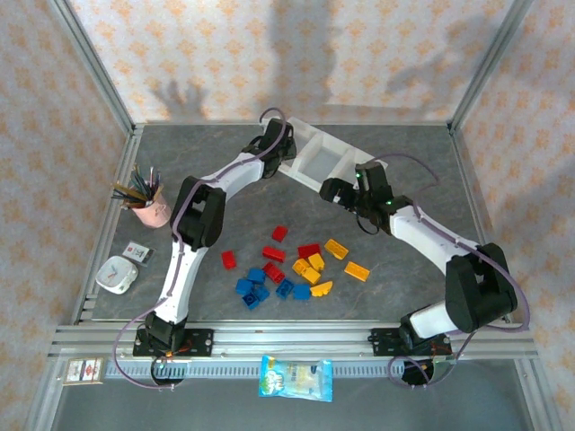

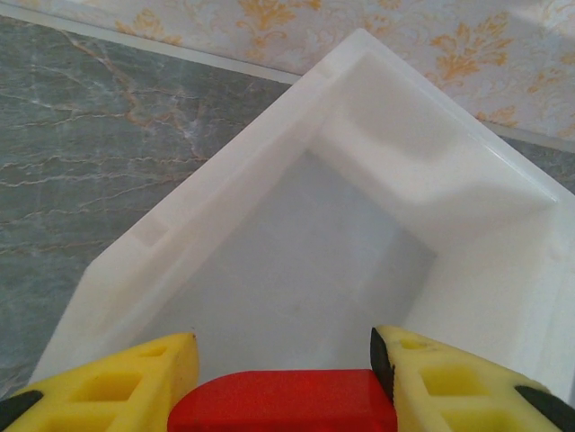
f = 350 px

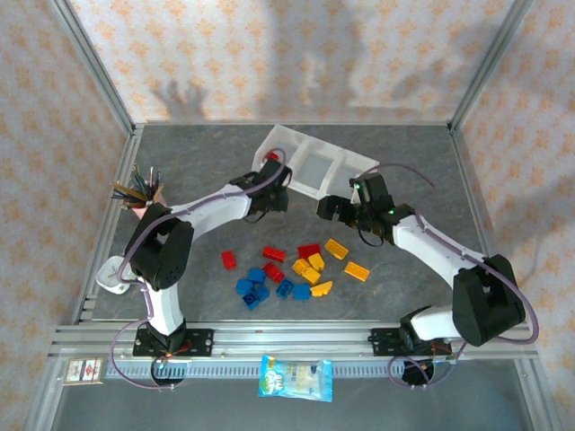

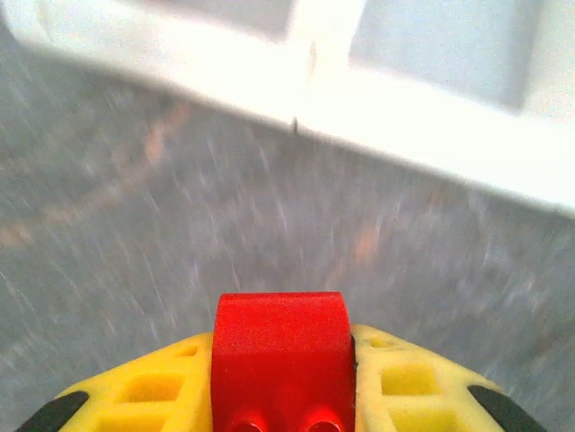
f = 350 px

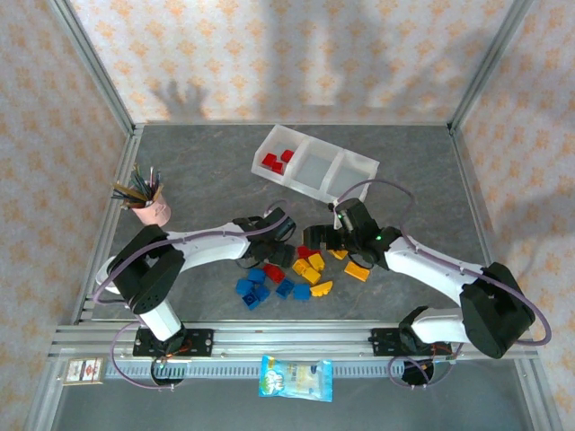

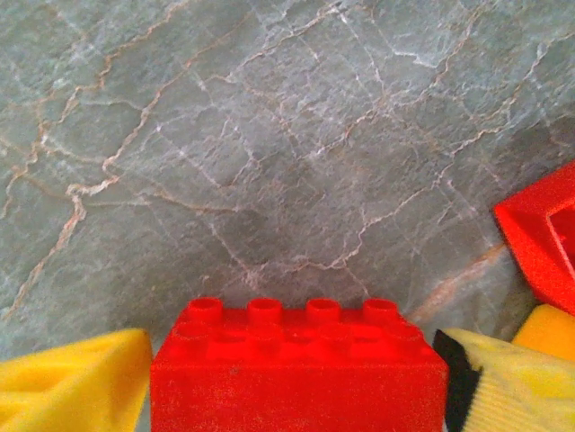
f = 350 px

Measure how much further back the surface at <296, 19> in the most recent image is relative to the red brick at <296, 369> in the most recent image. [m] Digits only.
0.021

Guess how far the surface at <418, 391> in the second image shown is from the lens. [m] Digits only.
0.061

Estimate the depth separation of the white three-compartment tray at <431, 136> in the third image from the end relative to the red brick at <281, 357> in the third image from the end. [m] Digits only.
0.067

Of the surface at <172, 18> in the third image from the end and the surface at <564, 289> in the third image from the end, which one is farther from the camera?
surface at <564, 289> in the third image from the end

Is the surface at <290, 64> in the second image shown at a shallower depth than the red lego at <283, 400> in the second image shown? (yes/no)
no

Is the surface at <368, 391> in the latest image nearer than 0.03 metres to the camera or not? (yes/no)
no

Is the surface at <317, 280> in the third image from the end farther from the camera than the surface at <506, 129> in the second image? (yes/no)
no

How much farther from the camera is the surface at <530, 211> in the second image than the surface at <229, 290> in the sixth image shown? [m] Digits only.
0.050

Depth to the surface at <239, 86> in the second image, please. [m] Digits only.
0.220

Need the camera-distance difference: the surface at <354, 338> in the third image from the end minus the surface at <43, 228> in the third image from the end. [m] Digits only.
-0.079

